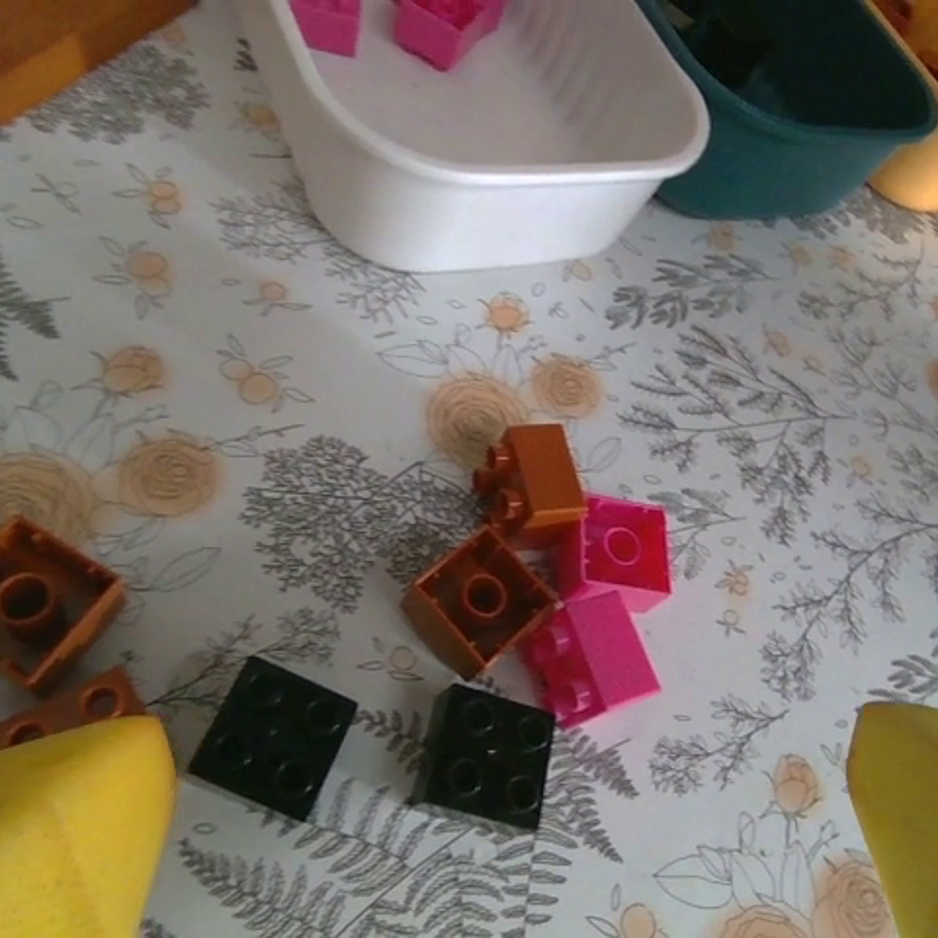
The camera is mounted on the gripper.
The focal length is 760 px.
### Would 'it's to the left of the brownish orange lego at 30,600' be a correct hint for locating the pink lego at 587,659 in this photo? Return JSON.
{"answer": "no"}

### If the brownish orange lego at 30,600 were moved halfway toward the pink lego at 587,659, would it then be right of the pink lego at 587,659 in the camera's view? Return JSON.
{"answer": "no"}

